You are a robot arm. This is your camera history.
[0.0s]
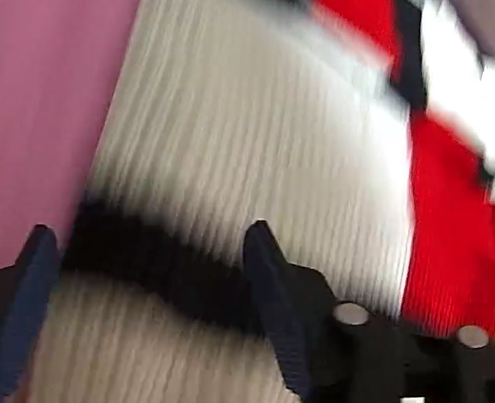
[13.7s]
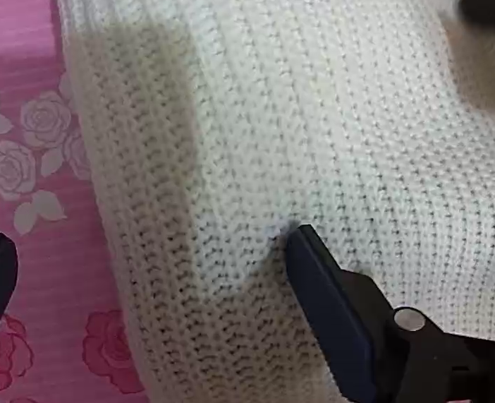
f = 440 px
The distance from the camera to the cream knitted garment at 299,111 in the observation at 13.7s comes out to 12.7 centimetres.
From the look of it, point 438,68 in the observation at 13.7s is 15.3 centimetres from the camera.
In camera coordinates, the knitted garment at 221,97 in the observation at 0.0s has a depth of 21.7 centimetres.
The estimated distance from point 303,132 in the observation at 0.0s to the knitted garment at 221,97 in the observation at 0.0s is 6.1 centimetres.
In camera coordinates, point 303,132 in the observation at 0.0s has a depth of 25.4 centimetres.
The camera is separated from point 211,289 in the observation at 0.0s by 18.9 centimetres.
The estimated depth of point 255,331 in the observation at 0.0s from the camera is 20.2 centimetres.
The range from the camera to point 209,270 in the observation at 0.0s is 19.0 centimetres.
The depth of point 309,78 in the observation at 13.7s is 12.8 centimetres.
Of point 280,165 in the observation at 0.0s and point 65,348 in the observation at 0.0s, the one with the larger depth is point 280,165 in the observation at 0.0s.
